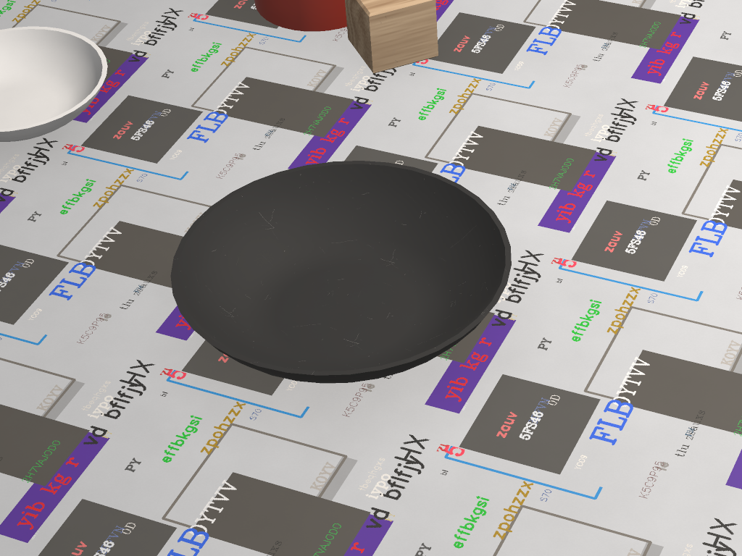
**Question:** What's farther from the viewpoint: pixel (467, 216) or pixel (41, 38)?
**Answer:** pixel (41, 38)

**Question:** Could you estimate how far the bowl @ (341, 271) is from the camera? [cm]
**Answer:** 107.6

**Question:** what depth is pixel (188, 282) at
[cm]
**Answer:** 103.6

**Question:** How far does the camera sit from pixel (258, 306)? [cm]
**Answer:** 105.7

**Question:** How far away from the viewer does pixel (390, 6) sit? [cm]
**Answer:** 120.6

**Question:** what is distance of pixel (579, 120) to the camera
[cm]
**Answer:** 117.6

